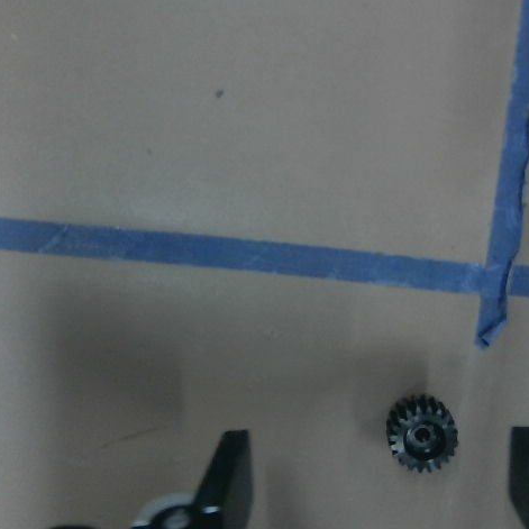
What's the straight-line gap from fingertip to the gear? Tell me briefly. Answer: Roughly 1.5 cm.
